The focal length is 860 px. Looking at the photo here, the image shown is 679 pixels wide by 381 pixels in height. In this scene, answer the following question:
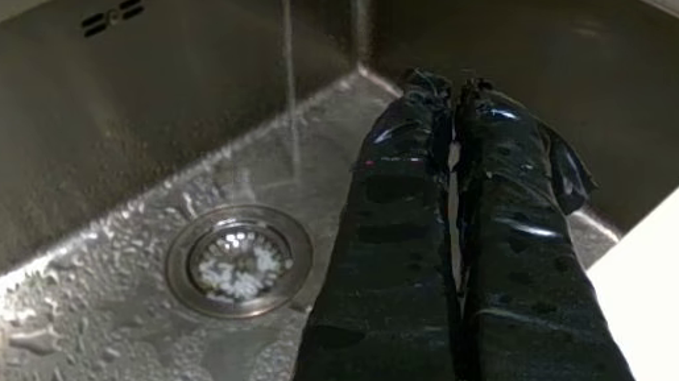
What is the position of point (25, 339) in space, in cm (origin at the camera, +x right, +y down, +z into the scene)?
(-22.5, 10.8, 63.0)

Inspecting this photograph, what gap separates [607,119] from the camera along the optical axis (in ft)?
2.098

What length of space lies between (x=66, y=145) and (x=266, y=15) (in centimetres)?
19.4

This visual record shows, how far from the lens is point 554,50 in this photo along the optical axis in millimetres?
650

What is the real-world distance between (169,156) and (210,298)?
136mm

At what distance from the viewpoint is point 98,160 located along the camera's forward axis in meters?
0.674

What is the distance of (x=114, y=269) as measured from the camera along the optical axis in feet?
2.208

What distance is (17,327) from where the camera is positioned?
25.02 inches

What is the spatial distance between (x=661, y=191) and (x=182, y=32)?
379 millimetres

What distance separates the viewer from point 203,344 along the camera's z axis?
2.059 ft

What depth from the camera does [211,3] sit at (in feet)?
2.211

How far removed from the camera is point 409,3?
74.8 cm

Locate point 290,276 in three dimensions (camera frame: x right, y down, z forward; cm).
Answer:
(-3.7, 6.6, 66.6)

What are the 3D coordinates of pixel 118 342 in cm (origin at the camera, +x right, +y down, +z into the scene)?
(-15.9, 11.0, 63.0)

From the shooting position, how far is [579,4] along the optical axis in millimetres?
613

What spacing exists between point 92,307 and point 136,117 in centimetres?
14.9
